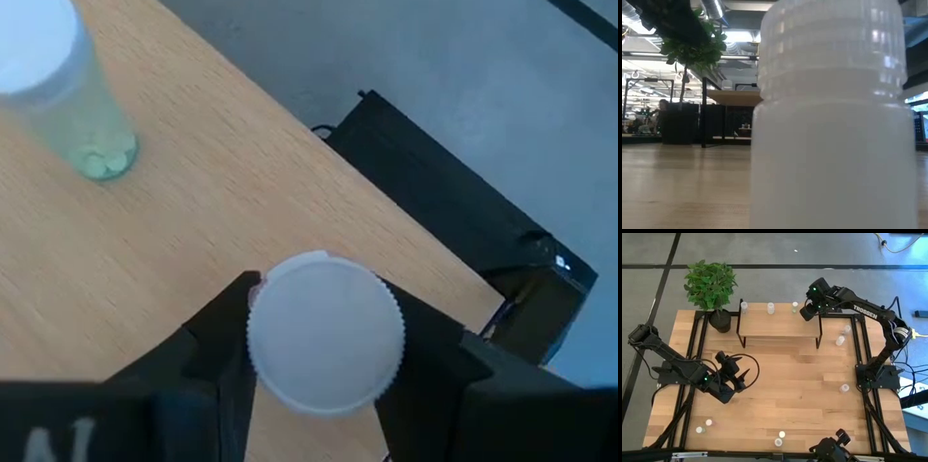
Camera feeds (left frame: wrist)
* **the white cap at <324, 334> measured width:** 27 mm
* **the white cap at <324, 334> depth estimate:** 74 mm
